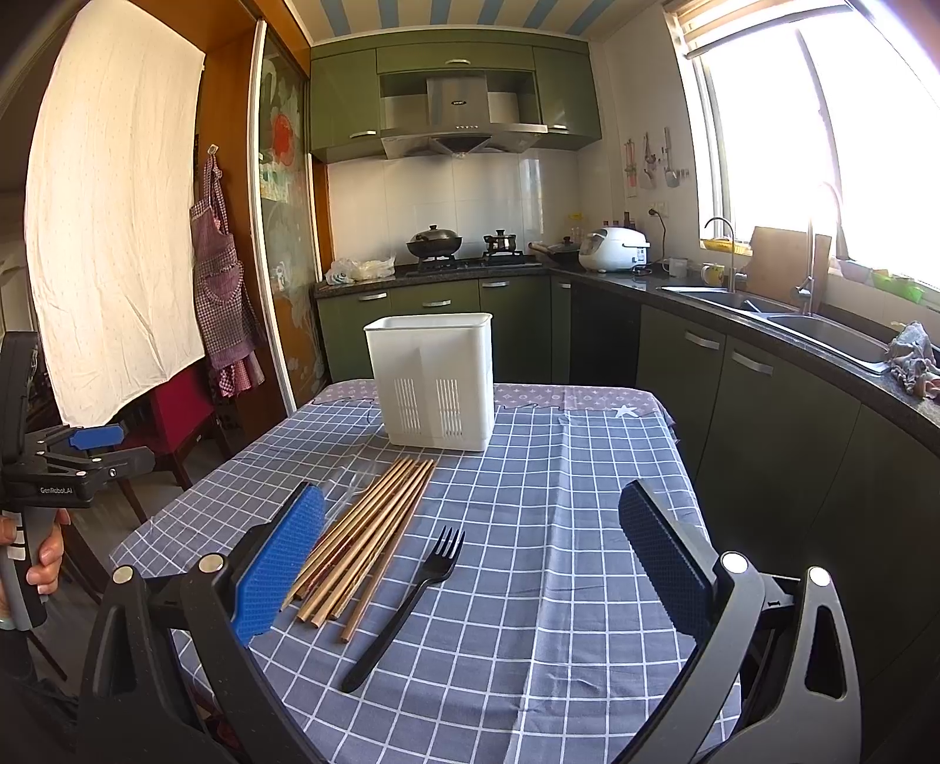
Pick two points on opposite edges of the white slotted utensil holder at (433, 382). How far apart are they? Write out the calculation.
True size: about 16.5 cm
Opposite edges: (428, 314), (431, 448)
Apparent size = sqrt((431 - 428)^2 + (448 - 314)^2) = 134 px
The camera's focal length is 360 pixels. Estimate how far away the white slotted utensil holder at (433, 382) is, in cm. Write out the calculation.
Distance = focal length * true size / apparent size = 360 * 16.5 / 134 = 44.3 cm
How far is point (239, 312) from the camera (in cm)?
119.2
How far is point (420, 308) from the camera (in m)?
1.870
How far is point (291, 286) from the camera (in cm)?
150.6
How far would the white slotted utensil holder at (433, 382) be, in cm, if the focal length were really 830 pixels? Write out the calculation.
Distance = focal length * true size / apparent size = 830 * 16.5 / 134 = 102.2 cm
